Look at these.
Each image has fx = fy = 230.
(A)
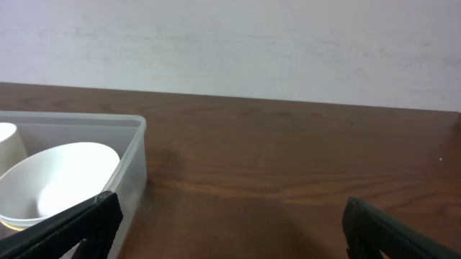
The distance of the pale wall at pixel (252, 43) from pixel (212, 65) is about 108 mm.
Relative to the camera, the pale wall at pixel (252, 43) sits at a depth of 538 mm.
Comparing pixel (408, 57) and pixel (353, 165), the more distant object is pixel (408, 57).
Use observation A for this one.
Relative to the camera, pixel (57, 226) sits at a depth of 64 mm.
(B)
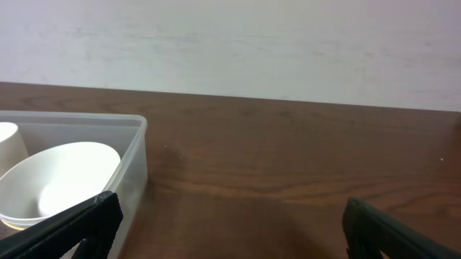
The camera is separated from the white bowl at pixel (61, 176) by 276 mm.
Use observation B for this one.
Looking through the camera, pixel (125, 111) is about 525 mm away.
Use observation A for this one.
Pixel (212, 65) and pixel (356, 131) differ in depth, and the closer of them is pixel (356, 131).
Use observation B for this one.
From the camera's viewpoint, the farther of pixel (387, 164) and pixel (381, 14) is pixel (381, 14).
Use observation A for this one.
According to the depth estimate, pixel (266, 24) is 516 mm from the camera.
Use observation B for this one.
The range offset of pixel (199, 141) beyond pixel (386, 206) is 117 mm.
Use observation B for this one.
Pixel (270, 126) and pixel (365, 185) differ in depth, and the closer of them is pixel (365, 185).
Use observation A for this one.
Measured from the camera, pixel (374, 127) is 509 mm away.
